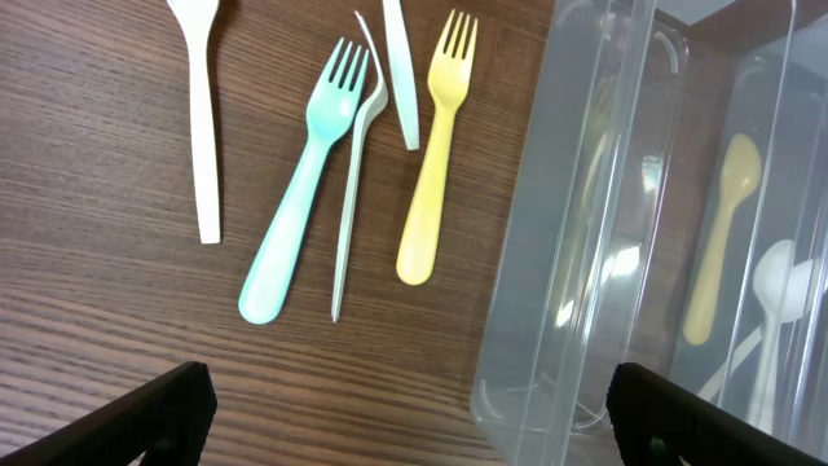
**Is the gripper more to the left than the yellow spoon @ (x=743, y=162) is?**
yes

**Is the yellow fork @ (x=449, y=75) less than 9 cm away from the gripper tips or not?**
no

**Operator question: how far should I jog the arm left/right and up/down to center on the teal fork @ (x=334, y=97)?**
left: 4.4 cm, up: 3.8 cm

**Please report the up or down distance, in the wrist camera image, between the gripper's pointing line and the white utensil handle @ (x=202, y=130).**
up: 2.5 cm

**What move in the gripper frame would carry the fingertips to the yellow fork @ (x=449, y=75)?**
right: 2.1 cm, up: 4.7 cm, forward: 19.5 cm

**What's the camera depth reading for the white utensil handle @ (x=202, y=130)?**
21.5 cm

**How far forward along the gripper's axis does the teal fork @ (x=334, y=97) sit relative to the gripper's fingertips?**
17.0 cm

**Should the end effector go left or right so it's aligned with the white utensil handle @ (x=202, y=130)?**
left

